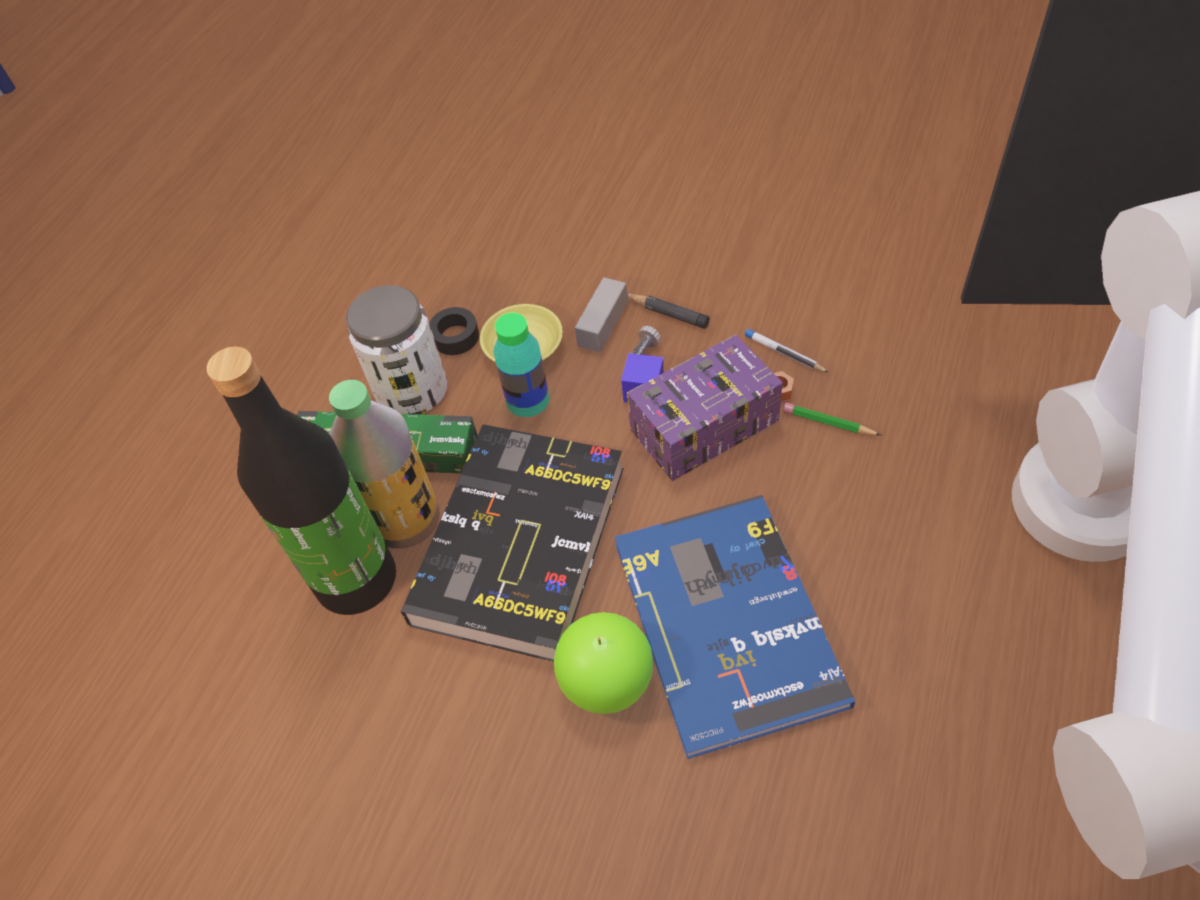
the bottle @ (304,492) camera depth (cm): 74.4
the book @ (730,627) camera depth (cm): 84.2
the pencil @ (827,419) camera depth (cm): 96.4
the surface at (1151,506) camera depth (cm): 61.7
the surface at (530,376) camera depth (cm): 96.0
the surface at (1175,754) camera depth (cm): 56.3
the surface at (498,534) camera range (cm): 89.5
